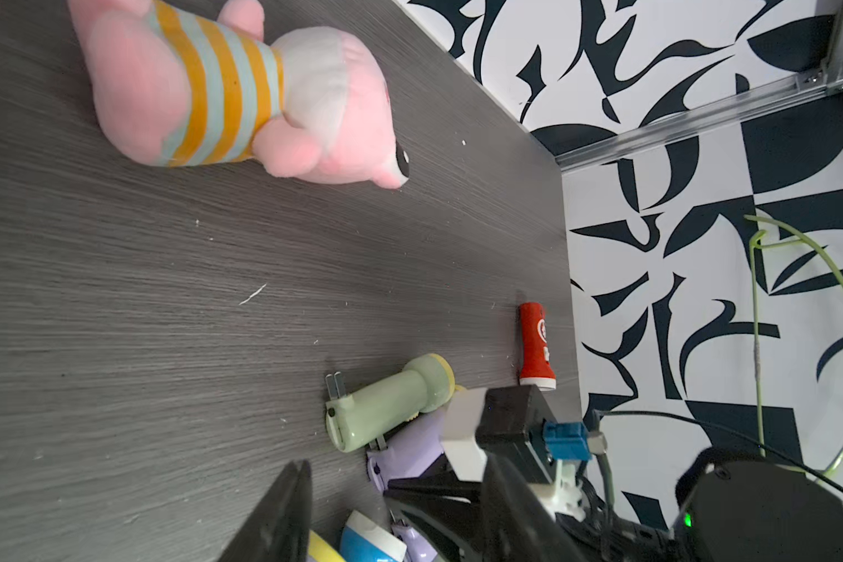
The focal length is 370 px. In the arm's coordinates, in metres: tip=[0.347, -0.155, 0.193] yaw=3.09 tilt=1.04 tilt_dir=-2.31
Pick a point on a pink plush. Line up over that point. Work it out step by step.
Pink plush: at (223, 87)
Where the gripper would land: (161, 424)
Gap right in the image ≈ -0.017 m, ignoring height (the point only appears right of the landing spot because of the viewpoint)
Gap up in the image ≈ 0.155 m
Image right, in the arm's axes = (cos(yaw), sin(yaw)) = (cos(3.09), sin(3.09)) = (-0.999, 0.052)
Image up, in the arm's axes = (-sin(yaw), cos(yaw)) = (-0.052, -0.999)
Move = gap right × image right + gap up × image up = -0.017 × (-0.999, 0.052) + 0.155 × (-0.052, -0.999) = (0.009, -0.156) m
Target = tip + move = (0.347, -0.155) + (0.009, -0.156) = (0.356, -0.311) m
Length of the move = √(0.009² + (-0.156)²) = 0.156 m
Lined up before moving (within 0.02 m)? 0.156 ≥ 0.02, so no
